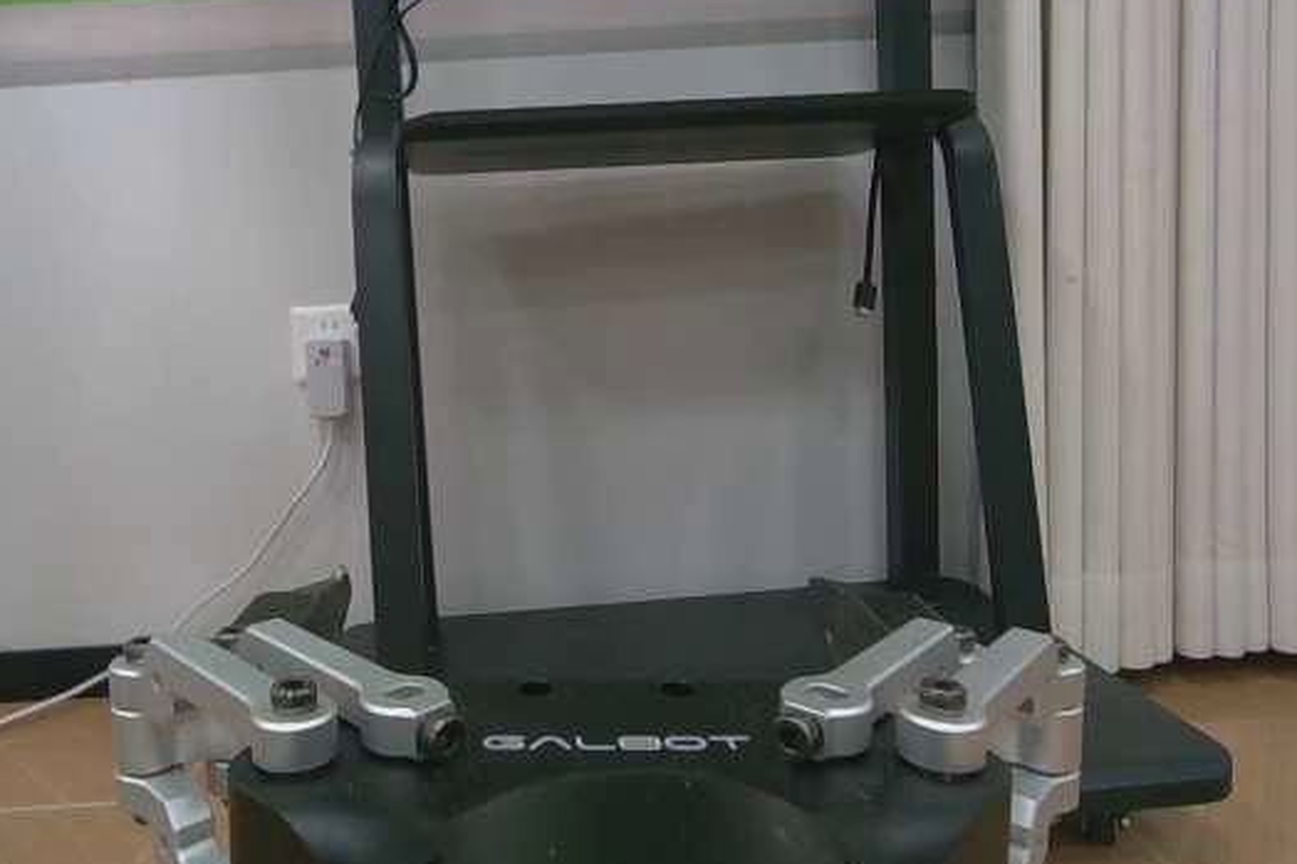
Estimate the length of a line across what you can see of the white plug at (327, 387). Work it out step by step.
Real span ~ 8.4 cm
Opposite edges: (327, 340), (327, 417)
Span in pixels = 417 - 340 = 77 px
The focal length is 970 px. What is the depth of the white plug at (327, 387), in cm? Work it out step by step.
Depth = focal length * real span / span in pixels = 970 * 8.4 / 77 = 105.8 cm
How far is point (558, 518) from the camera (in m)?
1.11
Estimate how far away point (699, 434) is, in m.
1.11
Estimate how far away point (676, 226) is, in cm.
108.0
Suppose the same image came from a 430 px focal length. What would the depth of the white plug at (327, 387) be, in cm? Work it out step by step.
Depth = focal length * real span / span in pixels = 430 * 8.4 / 77 = 46.9 cm
